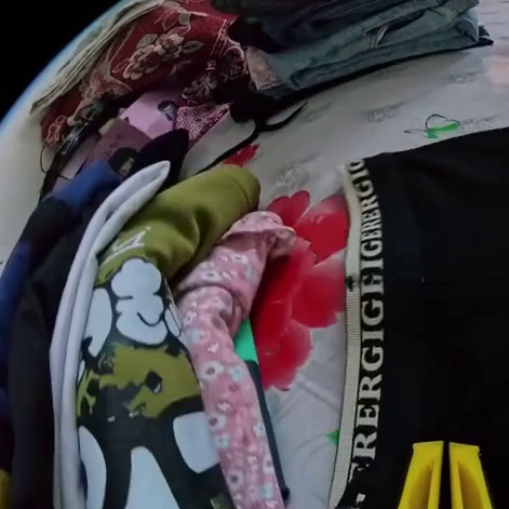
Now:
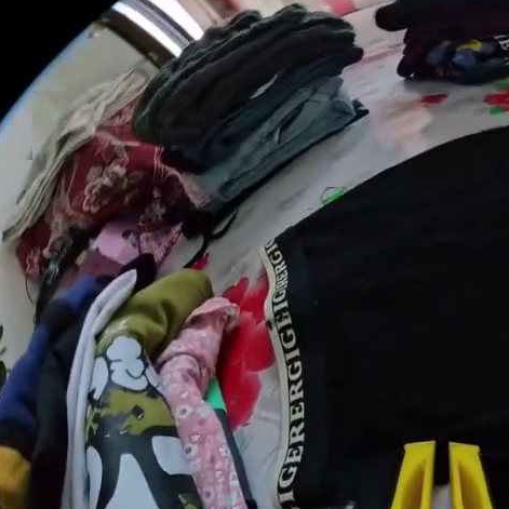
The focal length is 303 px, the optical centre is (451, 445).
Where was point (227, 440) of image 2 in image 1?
[261, 411]
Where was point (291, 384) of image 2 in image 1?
[364, 373]
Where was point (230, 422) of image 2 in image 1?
[262, 379]
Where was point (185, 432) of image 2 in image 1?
[210, 399]
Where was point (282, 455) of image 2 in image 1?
[340, 457]
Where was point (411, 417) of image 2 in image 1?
[503, 460]
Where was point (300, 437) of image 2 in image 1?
[368, 443]
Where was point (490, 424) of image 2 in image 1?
out of view
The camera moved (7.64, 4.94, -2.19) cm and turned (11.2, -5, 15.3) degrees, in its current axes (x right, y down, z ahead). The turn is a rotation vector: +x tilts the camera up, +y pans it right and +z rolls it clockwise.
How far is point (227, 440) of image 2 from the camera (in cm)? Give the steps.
In image 1: (261, 411)
Lens distortion: too large to triangulate
Depth by eye ≈ 21.3 cm
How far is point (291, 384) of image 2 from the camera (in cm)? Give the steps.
In image 1: (364, 373)
Lens distortion: too large to triangulate
Depth by eye ≈ 20.7 cm
